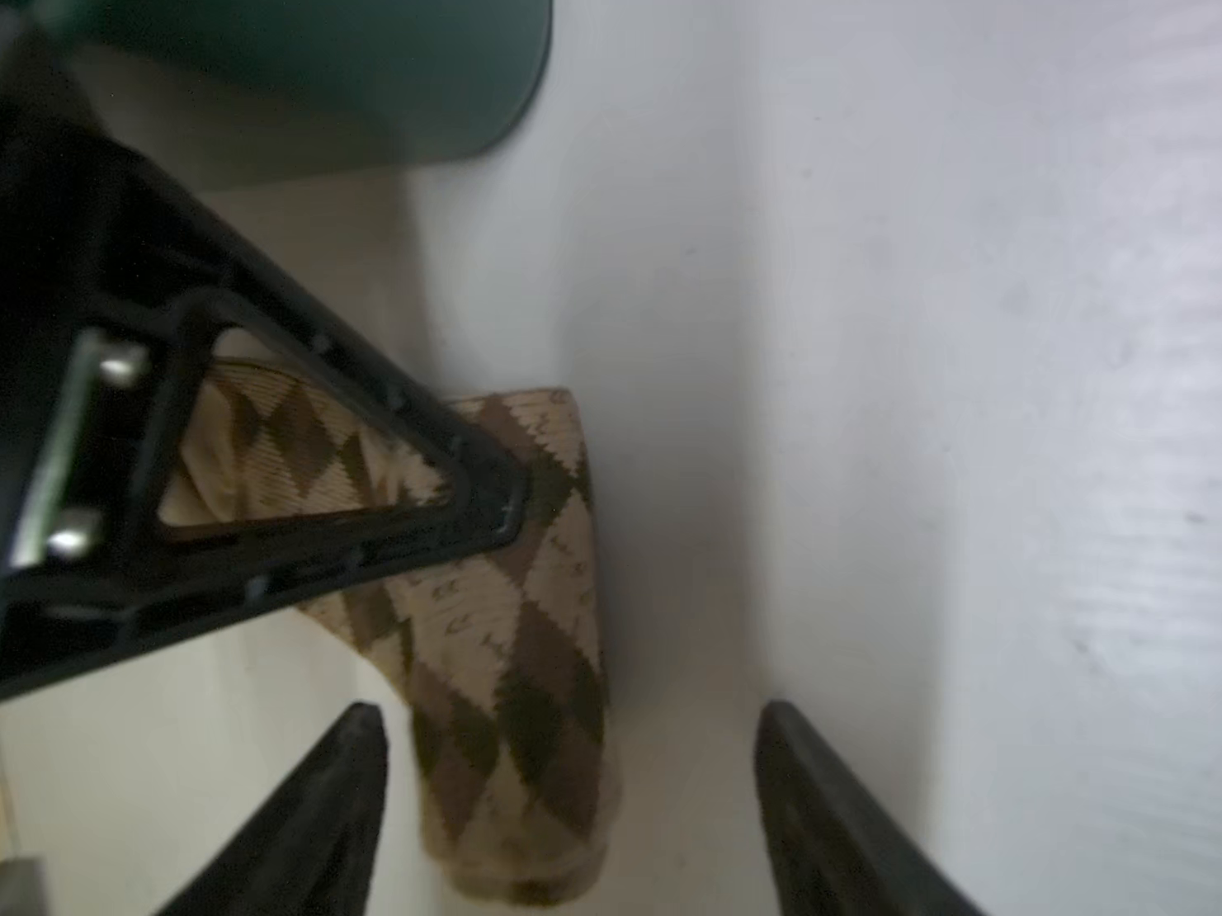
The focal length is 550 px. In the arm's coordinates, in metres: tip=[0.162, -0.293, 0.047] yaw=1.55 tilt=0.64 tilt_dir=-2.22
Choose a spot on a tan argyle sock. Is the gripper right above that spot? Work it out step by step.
Tan argyle sock: pixel (537, 698)
Spot straight below the gripper: (601, 702)
Offset right in the image ≈ -0.010 m
Offset up in the image ≈ 0.001 m
Image right, in the arm's axes = (cos(yaw), sin(yaw)) = (cos(1.55), sin(1.55)) = (0.021, 1.000)
Image up, in the arm's axes = (-sin(yaw), cos(yaw)) = (-1.000, 0.021)
Move = offset right · image right + offset up · image up = -0.010 · (0.021, 1.000) + 0.001 · (-1.000, 0.021) = (-0.001, -0.010) m
New position = tip + move = (0.162, -0.293) + (-0.001, -0.010) = (0.161, -0.303) m
Distance to move = √((-0.001)² + (-0.010)²) = 0.010 m
Lined up (within 0.02 m)? 0.010 < 0.02, so yes
